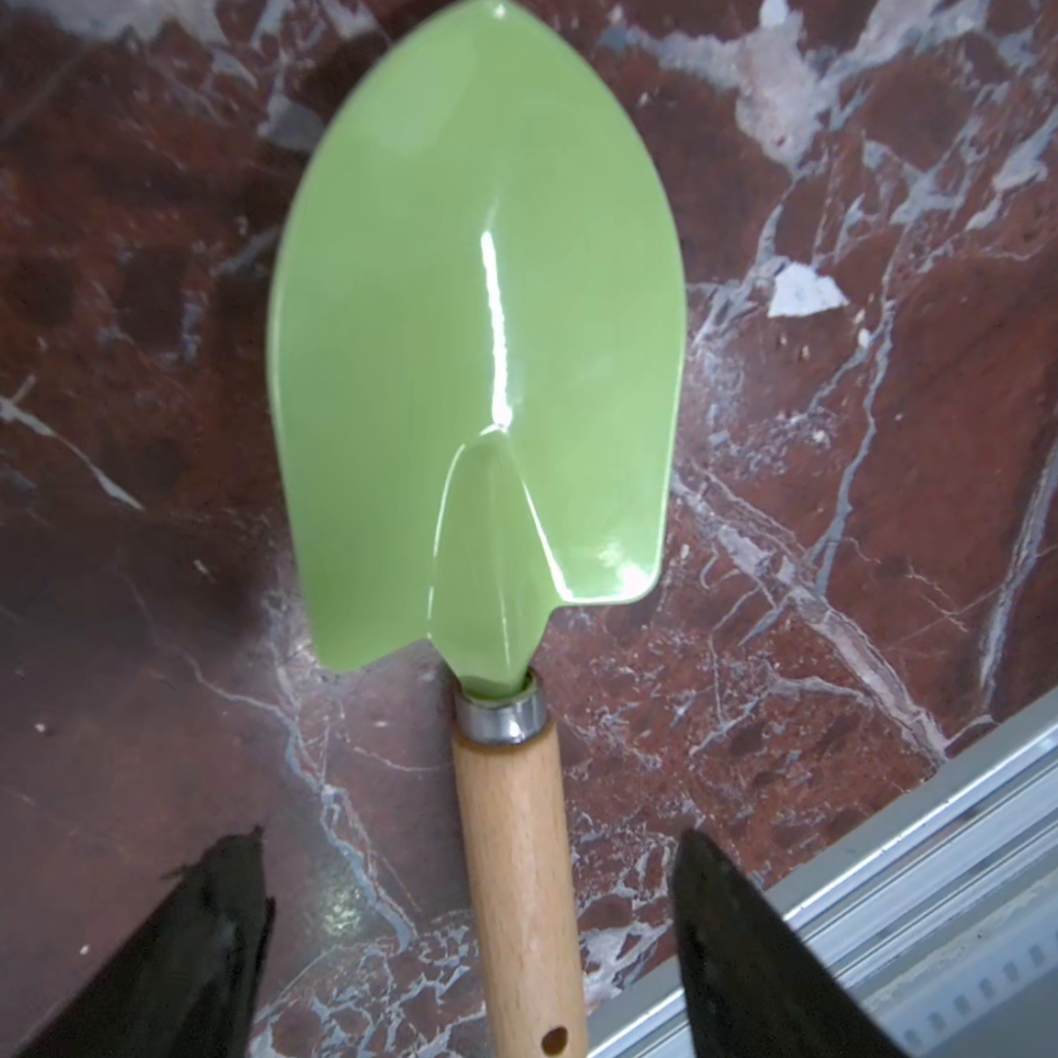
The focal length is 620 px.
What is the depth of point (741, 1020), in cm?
7.1
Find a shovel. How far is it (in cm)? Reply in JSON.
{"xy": [476, 339], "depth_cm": 9.9}
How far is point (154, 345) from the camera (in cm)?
9.8
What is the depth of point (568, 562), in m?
0.118
